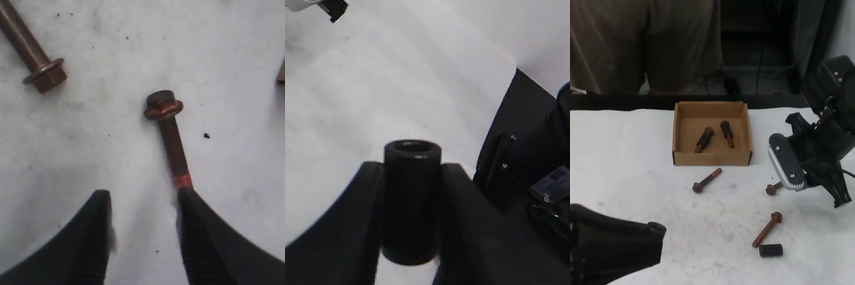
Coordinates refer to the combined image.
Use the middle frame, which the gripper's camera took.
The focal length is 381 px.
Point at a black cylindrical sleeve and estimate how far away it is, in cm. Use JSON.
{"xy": [412, 206], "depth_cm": 10.7}
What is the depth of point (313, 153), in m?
0.390
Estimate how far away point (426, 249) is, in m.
0.109
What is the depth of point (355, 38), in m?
0.553
